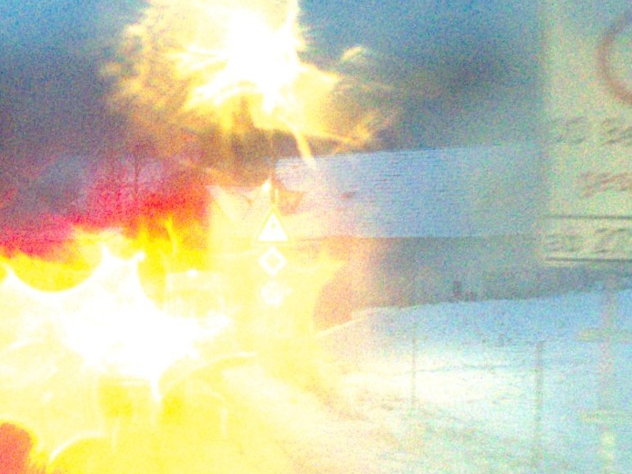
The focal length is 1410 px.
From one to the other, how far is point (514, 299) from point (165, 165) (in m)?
18.8

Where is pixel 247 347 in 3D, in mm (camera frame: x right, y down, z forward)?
(-1297, 2001, 26892)

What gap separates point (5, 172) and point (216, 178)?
3387 centimetres

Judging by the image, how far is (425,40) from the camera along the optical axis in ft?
28.4

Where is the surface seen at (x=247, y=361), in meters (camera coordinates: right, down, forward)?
(-1.31, 2.27, 26.99)

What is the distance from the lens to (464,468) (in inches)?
570

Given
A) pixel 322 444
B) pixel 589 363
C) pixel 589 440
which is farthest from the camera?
pixel 589 363

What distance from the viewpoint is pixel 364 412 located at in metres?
19.3

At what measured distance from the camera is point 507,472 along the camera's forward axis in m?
14.0

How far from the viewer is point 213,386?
71.4ft

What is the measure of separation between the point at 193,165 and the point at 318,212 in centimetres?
253

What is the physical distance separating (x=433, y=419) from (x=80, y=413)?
5.49 meters

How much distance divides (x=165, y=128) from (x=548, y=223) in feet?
62.2

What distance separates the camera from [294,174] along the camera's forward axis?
88.6ft

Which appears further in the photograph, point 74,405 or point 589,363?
point 589,363

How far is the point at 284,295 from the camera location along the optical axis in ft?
88.7

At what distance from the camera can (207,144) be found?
26.8m

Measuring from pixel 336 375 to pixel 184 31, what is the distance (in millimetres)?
6799

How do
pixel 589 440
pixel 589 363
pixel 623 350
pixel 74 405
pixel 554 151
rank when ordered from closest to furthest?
pixel 554 151
pixel 589 440
pixel 74 405
pixel 589 363
pixel 623 350

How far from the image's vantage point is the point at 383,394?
22.9 m

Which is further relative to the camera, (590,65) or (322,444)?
(322,444)

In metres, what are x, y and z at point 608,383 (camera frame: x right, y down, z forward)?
(4.47, 2.16, 22.24)

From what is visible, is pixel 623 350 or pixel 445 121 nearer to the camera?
pixel 445 121
